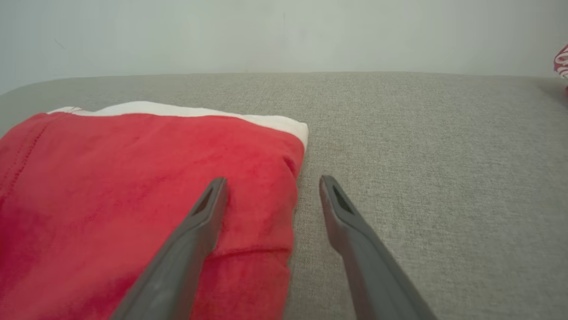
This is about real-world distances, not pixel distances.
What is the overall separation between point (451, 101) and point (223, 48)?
1.329ft

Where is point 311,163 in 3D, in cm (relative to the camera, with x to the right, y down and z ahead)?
(2.1, 0.3, 17.5)

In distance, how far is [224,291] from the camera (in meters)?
0.085

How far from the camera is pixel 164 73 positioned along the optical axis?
1.737ft

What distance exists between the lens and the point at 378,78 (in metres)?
0.280

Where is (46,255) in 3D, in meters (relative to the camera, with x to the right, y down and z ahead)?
(-0.109, 0.043, 0.098)

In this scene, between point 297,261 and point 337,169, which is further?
point 337,169

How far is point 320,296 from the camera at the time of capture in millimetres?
108

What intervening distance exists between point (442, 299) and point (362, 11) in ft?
1.379

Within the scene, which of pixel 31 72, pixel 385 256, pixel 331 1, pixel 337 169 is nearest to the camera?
pixel 385 256

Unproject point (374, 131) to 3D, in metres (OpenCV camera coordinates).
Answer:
(0.075, -0.023, 0.196)

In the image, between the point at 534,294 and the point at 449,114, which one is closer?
the point at 534,294

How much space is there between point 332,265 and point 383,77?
0.244m

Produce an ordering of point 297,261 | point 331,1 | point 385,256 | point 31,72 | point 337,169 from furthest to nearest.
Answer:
point 31,72 > point 331,1 > point 337,169 > point 297,261 > point 385,256

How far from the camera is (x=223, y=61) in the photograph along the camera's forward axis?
1.596 ft

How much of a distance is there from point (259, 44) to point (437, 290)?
1.511 feet

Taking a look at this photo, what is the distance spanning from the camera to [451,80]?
26.8cm

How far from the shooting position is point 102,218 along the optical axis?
0.356 ft

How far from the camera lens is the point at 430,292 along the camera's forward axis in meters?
0.105

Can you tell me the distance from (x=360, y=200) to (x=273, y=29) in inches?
15.40

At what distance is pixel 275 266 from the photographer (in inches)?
3.87

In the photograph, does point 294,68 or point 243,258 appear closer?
point 243,258

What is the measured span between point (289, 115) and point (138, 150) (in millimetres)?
134
